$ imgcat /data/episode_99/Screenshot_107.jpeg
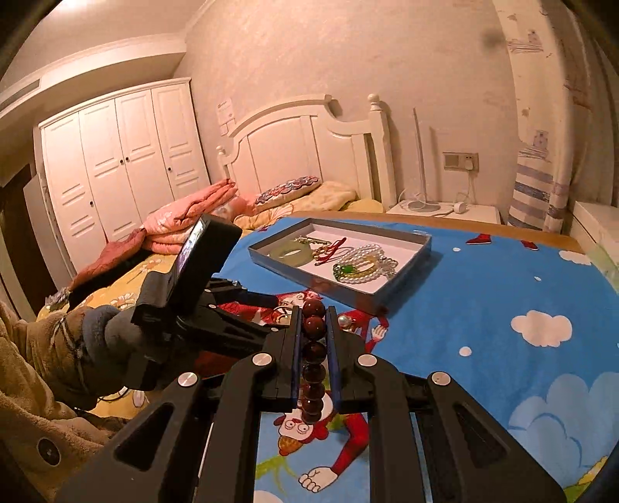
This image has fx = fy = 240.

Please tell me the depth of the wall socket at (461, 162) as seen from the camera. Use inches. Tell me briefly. The camera is 34.5 in from the wall socket at (461, 162).
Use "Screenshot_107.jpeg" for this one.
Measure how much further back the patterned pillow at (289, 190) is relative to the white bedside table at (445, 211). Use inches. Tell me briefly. 10.8 in behind.
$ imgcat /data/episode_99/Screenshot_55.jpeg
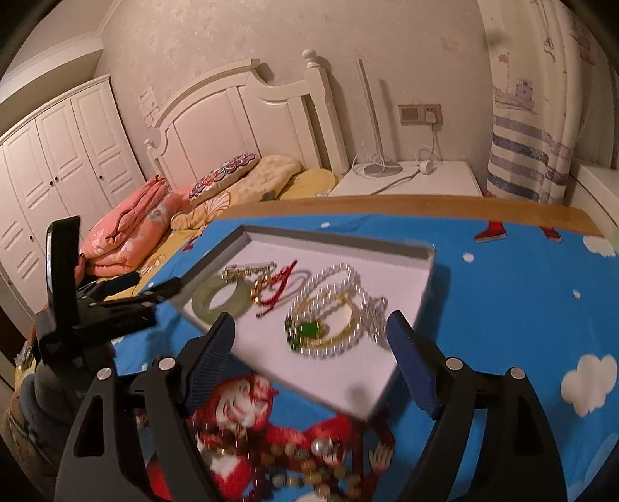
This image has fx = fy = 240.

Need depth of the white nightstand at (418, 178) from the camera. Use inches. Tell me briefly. I'd estimate 29.1 in.
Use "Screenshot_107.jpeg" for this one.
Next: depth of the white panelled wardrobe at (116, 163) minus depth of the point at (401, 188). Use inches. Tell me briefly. It's 15.5 in farther away.
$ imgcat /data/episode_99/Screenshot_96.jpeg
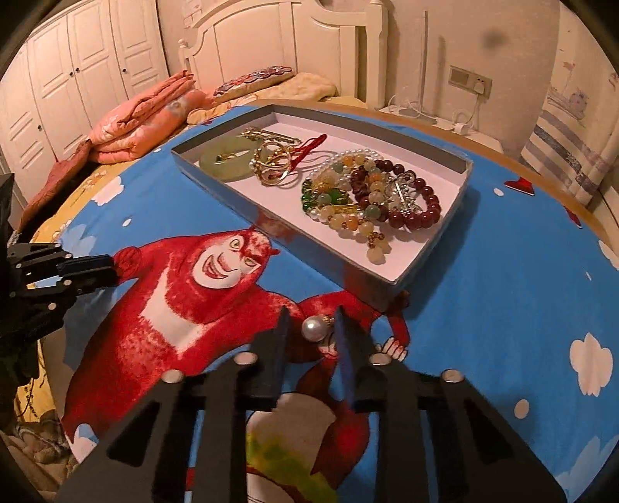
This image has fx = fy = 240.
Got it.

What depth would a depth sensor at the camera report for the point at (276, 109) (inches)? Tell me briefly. About 12.1 in from the camera.
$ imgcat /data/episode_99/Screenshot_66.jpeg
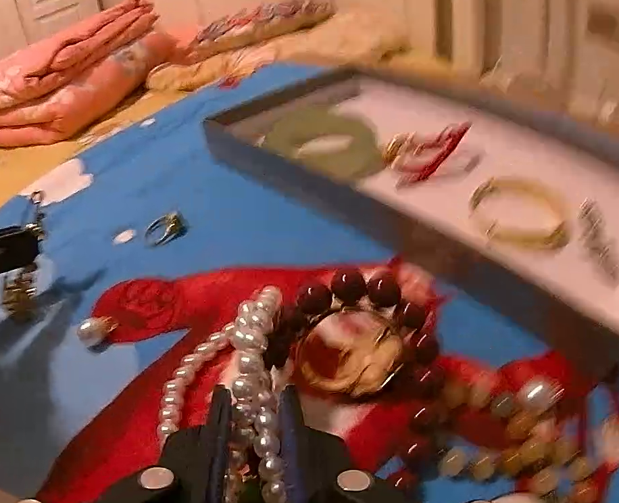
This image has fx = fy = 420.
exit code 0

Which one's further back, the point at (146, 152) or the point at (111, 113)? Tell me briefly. The point at (111, 113), I'd say.
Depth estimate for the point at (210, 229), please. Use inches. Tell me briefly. Looks like 9.3 in.
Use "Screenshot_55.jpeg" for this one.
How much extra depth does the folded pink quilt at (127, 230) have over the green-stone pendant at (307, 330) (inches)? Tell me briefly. About 25.6 in further away.
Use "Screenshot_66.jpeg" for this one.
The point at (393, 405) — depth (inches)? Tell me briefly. Approximately 5.7 in.
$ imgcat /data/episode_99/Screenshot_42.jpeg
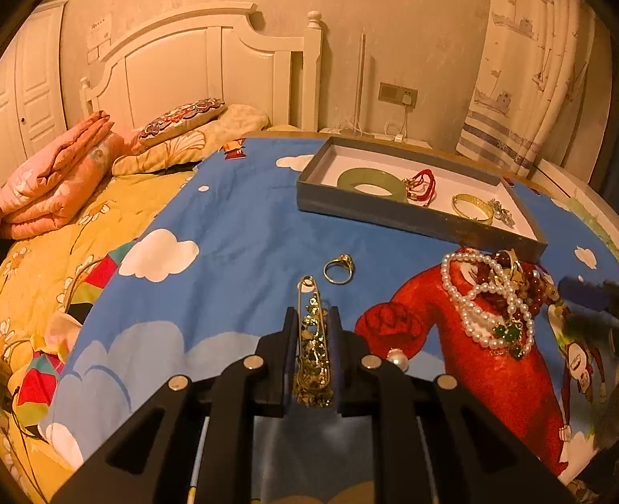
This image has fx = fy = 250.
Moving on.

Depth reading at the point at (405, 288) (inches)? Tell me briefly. The depth is 7.0 in.
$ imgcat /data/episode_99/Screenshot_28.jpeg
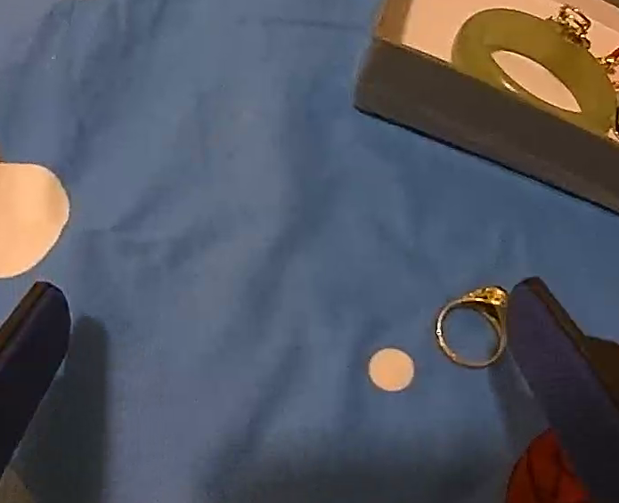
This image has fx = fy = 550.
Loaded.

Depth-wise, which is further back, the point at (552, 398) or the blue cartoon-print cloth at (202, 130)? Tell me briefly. The blue cartoon-print cloth at (202, 130), by depth.
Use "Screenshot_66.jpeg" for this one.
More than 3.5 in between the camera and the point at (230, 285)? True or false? True
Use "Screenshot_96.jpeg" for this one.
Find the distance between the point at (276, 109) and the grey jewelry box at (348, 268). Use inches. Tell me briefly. Straight line: 11.9 in.
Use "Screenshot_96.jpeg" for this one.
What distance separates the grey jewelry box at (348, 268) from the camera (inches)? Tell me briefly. The grey jewelry box at (348, 268) sits about 4.7 in away.
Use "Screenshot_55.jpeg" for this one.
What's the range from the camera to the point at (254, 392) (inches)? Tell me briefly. The depth is 7.0 in.
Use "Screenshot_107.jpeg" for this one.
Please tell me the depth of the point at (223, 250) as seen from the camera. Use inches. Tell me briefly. 6.9 in, roughly.
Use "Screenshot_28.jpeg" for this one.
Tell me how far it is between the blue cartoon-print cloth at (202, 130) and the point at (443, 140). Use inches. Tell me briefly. Straight line: 3.4 in.
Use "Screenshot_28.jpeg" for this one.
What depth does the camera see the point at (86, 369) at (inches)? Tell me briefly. About 4.9 in.
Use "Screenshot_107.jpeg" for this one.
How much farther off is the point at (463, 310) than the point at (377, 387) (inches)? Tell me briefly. by 6.5 in
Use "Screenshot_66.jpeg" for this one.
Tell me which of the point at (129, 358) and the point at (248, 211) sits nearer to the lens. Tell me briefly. the point at (129, 358)
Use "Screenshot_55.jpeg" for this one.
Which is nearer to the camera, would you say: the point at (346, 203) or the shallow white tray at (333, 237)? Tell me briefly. It looks like the shallow white tray at (333, 237) is nearer.
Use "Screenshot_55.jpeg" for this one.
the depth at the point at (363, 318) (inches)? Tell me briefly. Its depth is about 7.9 in.
